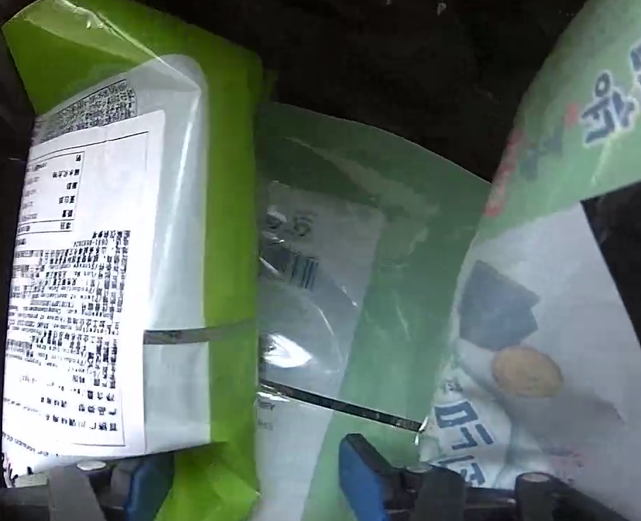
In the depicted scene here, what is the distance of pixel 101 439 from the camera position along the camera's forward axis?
0.313 feet

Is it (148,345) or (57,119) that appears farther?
(57,119)

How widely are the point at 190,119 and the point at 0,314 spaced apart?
0.359 ft

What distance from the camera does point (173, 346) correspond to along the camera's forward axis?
0.354ft

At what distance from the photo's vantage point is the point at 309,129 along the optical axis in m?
0.161

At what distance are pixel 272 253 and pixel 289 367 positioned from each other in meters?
0.035

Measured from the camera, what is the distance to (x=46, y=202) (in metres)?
0.114

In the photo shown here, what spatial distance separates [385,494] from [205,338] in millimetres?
55

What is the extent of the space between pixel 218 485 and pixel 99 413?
46 millimetres

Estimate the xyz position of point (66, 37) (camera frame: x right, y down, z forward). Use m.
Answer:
(-0.062, -0.059, 0.114)

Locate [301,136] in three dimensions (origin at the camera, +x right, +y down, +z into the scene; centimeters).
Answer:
(-0.5, -3.9, 16.1)

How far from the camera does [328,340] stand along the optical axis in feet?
0.511

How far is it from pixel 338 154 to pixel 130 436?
4.11 inches

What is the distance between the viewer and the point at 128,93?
112 mm

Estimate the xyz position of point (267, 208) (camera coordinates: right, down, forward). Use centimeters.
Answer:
(-1.6, -1.6, 15.9)

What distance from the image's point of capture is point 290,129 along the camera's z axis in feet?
0.527

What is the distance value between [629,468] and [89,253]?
117 mm

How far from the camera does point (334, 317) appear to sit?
0.156 m

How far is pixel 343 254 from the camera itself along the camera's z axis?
0.159 metres
